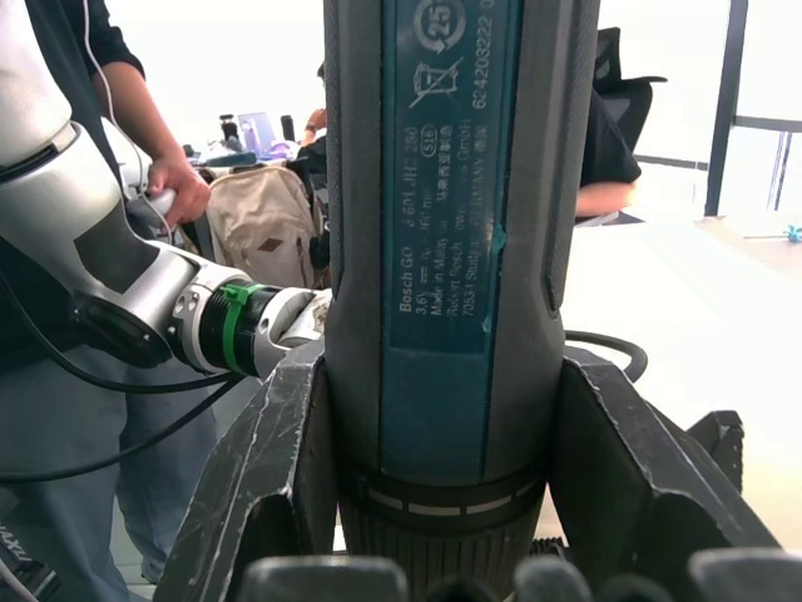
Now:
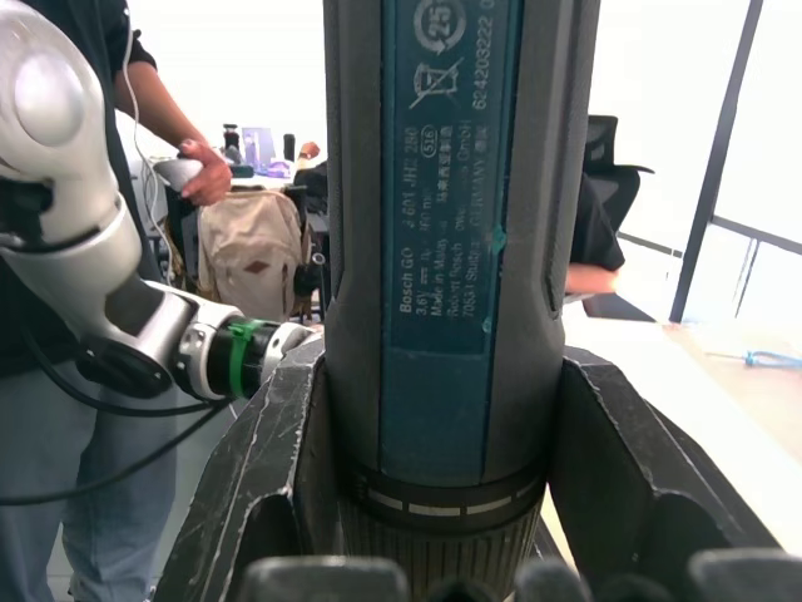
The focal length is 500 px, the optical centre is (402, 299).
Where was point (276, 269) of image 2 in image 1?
[290, 243]
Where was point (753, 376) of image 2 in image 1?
[798, 251]
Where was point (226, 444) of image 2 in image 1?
on the gripper
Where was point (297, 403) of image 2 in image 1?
on the gripper
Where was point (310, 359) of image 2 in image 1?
on the gripper
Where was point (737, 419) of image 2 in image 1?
[787, 290]
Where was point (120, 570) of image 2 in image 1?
hidden
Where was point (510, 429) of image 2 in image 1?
on the gripper
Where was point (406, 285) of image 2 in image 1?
moved
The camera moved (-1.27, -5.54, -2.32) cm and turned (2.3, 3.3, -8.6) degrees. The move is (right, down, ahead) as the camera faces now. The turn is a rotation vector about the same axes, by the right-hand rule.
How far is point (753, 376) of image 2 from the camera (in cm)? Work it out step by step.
Same point in image 1: (798, 251)
Lens distortion: small
Corrected for the turn = (798, 251) rotated by (-2.3, -3.3, 8.6) degrees = (754, 328)
Shift in y = 328 − 376 = -48 px
Pixels from centre = 328 − 299 = 29 px
Depth = (focal length × move down − pixels from centre × move ahead) ÷ shift = (500 × (-5.54) − 29 × (-2.32)) ÷ (-48) = (-2770 − (-67.28)) ÷ (-48) = -2702.72 ÷ (-48) = 56.3 cm
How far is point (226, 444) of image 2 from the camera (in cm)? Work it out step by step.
Same point in image 1: it moves with the camera, so can't triangulate
Depth by eye ≈ 6.3 cm
